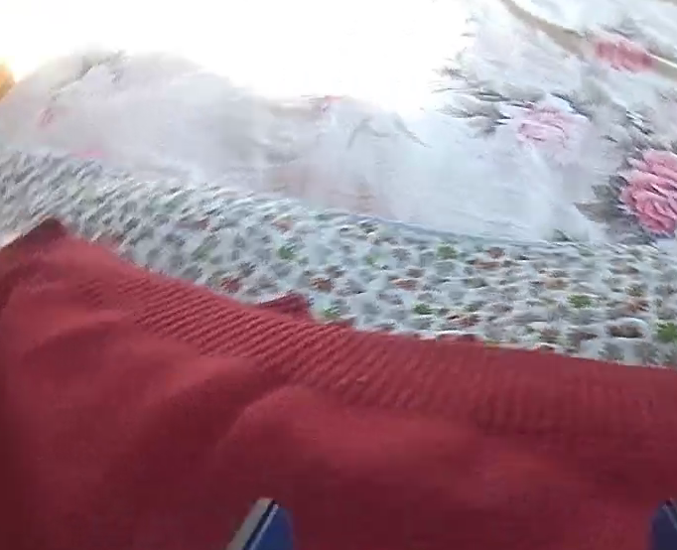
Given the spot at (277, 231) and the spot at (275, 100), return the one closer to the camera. The spot at (277, 231).
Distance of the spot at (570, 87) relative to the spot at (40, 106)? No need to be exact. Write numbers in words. Eighty-nine centimetres.
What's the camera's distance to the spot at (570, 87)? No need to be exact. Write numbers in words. Seventy-four centimetres.
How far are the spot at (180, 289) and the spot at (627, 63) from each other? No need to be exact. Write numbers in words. Seventy centimetres.
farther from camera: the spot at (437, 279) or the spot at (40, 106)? The spot at (40, 106).
